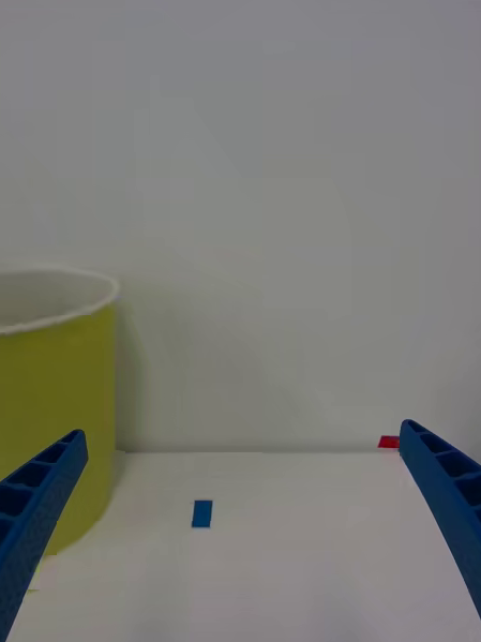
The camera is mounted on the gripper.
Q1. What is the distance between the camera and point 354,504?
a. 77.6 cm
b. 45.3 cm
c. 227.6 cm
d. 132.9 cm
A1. b. 45.3 cm

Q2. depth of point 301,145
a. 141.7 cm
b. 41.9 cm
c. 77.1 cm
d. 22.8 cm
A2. b. 41.9 cm

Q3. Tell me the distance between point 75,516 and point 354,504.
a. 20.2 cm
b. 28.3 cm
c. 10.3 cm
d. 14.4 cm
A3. b. 28.3 cm

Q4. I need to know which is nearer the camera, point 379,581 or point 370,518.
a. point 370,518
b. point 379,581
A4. b. point 379,581

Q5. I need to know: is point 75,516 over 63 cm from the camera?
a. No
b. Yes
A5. a. No

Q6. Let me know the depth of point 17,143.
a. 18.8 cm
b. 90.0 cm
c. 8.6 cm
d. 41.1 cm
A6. d. 41.1 cm

